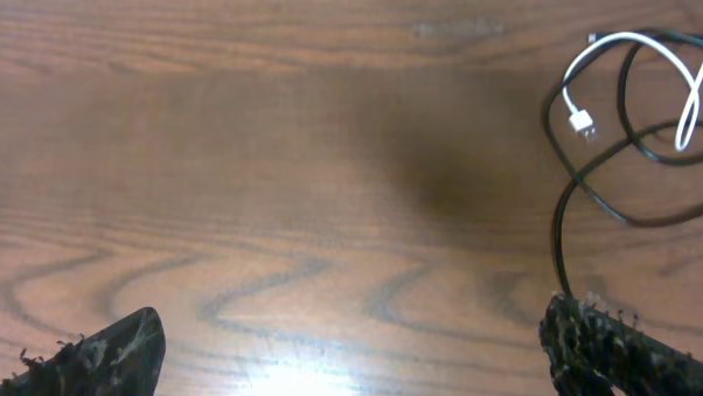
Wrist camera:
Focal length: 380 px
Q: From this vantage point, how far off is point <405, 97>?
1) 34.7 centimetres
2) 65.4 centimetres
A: 1
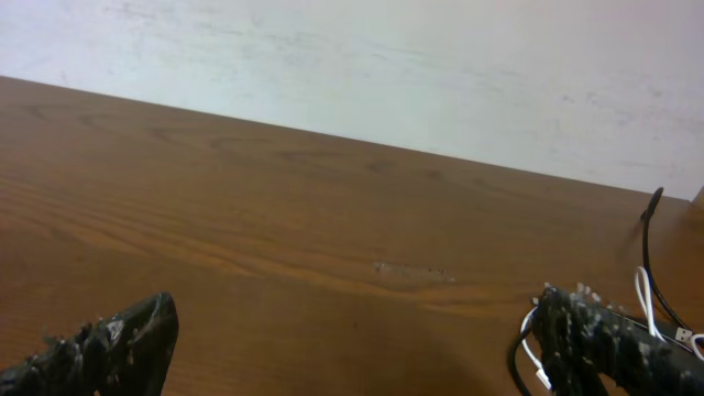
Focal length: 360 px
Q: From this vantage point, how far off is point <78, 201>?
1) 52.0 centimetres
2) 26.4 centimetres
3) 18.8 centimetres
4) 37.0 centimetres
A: 4
